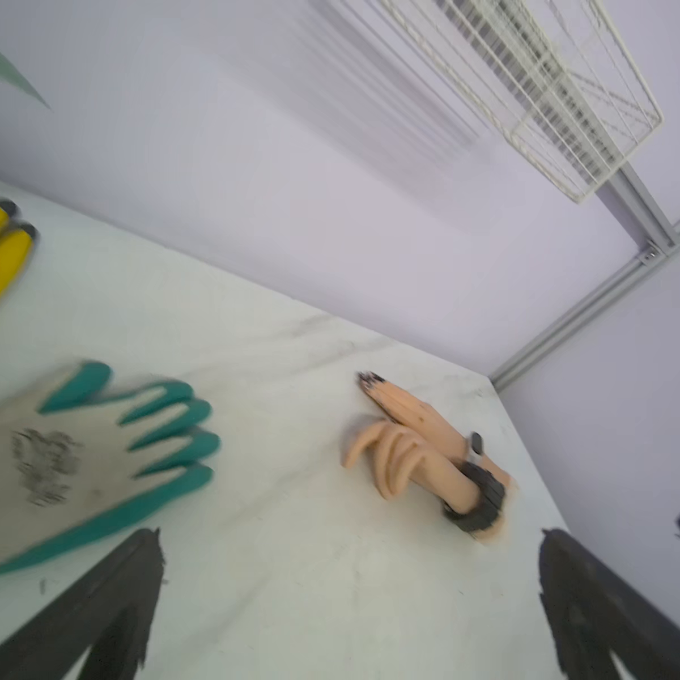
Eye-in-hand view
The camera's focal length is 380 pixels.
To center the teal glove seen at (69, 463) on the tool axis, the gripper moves 18.3 centimeters to the left and 9.2 centimeters down.
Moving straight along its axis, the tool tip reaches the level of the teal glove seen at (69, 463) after 12.3 centimeters.
